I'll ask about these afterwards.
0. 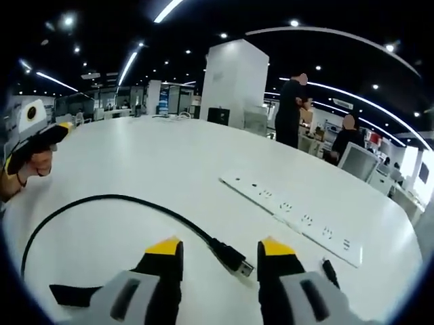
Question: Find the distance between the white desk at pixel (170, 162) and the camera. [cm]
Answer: roughly 30.9 cm

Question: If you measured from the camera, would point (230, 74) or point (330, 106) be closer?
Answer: point (230, 74)

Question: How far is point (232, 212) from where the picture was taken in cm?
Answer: roughly 19.0 cm

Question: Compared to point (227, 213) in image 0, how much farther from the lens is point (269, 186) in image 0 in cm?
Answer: roughly 7.9 cm

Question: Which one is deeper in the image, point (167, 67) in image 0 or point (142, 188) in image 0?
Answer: point (167, 67) in image 0

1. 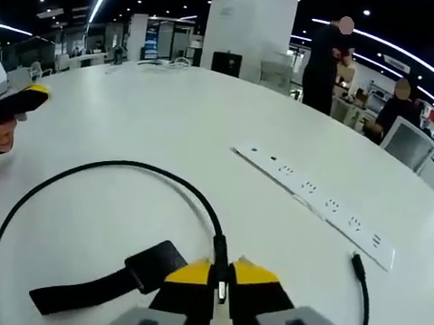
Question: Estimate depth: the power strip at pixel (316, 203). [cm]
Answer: roughly 21.8 cm

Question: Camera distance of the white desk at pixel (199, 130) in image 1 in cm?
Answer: roughly 34.1 cm

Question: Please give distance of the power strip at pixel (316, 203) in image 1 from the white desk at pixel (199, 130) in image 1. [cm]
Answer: roughly 23.0 cm

